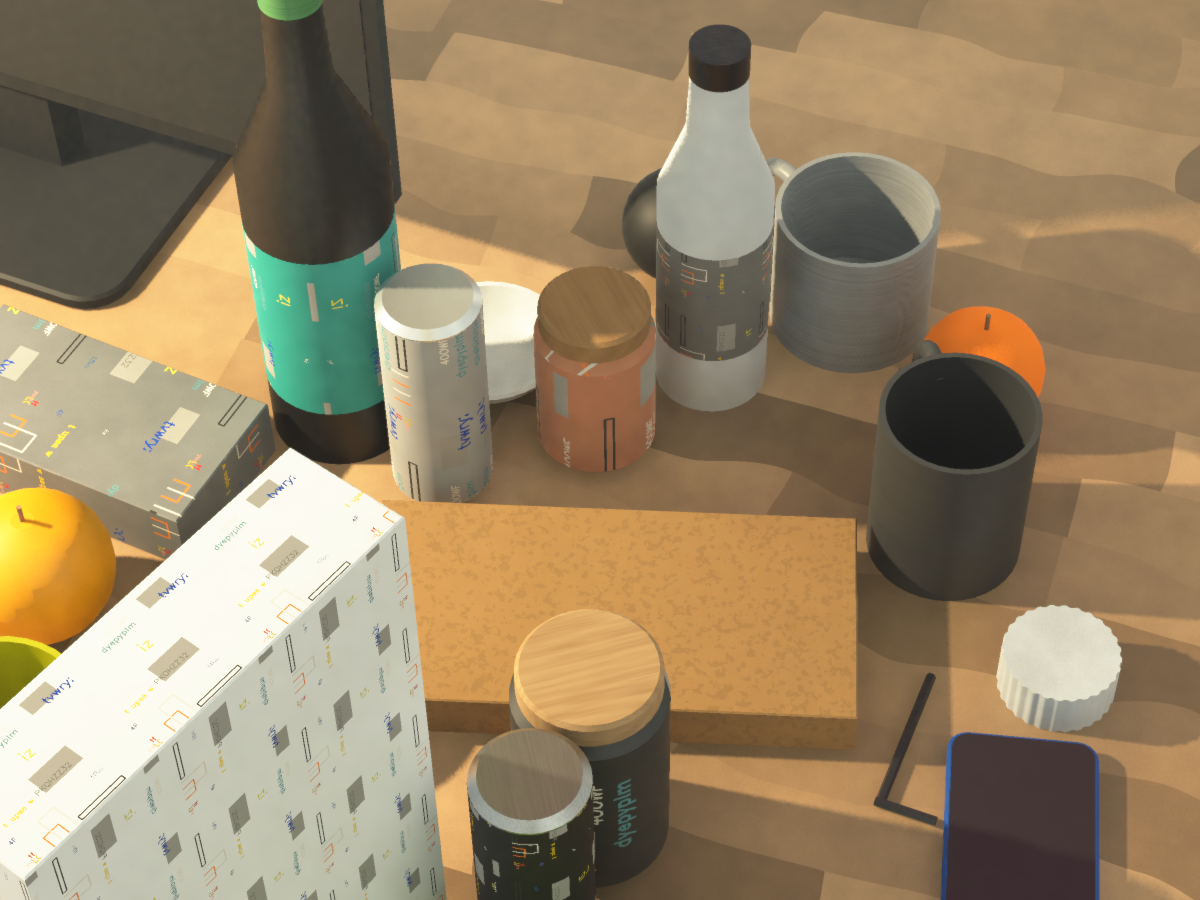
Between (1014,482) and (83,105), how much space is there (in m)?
0.566

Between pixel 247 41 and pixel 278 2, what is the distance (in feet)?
0.624

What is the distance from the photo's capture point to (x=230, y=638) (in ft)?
3.053

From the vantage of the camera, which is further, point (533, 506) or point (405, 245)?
point (405, 245)

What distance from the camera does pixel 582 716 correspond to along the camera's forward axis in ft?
3.673

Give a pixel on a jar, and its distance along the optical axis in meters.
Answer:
(595, 369), 1.314 meters

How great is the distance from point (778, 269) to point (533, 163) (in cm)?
20.1

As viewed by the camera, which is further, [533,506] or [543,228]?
[543,228]

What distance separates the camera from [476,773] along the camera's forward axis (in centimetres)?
109.7

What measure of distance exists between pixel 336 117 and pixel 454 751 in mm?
309

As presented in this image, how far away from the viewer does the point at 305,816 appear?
101.6cm

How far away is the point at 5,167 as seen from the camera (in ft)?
4.997

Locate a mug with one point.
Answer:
(852, 228)

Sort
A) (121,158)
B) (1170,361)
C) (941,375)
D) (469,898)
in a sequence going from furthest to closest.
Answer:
(121,158), (1170,361), (941,375), (469,898)

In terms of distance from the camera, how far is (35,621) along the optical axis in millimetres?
1267

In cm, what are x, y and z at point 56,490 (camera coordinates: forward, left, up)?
(129.7, 27.0, -2.0)

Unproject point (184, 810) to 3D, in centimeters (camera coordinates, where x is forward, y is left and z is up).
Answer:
(93.4, 14.9, -12.9)

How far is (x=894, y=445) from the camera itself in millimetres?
1258

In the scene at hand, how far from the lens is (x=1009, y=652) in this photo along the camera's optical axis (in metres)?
1.267
